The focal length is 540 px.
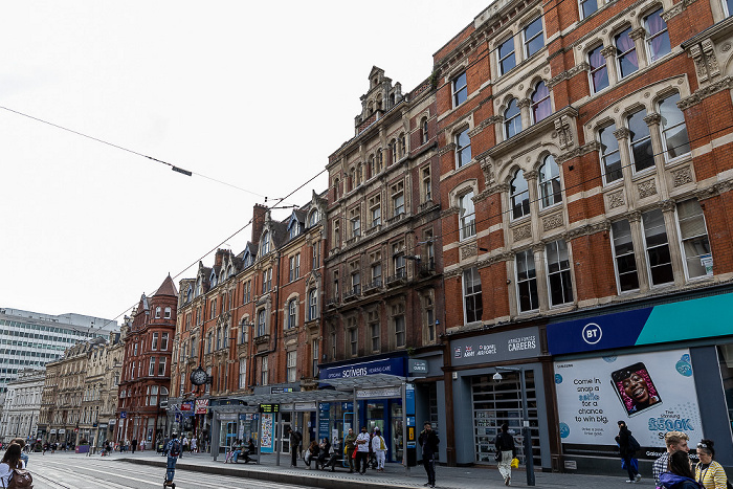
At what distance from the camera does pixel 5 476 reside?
836 centimetres

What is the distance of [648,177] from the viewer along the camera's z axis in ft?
59.0

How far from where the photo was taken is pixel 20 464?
8.58 meters

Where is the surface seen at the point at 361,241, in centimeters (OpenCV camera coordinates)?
(-29, -19, 3294)

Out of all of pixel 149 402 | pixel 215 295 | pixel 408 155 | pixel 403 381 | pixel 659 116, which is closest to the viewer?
pixel 659 116

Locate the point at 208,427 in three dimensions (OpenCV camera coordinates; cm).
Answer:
(-1447, 1682, 4966)

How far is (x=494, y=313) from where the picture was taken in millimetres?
22656

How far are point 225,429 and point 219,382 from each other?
6.35m

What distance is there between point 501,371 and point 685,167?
32.7 feet

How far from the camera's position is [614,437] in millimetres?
17406

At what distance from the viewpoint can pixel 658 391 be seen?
1647 cm

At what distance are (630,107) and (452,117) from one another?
401 inches

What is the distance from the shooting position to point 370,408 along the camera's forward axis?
29.6 meters

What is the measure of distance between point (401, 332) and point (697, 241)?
607 inches

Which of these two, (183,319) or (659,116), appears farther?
(183,319)

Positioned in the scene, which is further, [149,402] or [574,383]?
[149,402]

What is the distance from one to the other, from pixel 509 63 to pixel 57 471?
29900 millimetres

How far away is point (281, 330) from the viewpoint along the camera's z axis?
134 ft

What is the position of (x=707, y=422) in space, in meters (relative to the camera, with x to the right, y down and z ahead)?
(9.55, 4.99, 15.15)

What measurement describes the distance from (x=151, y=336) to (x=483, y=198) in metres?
56.9

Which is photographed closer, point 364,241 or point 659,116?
point 659,116

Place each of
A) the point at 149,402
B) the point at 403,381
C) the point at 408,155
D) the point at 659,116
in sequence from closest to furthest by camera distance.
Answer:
the point at 659,116 → the point at 403,381 → the point at 408,155 → the point at 149,402

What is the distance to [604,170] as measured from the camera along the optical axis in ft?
64.1
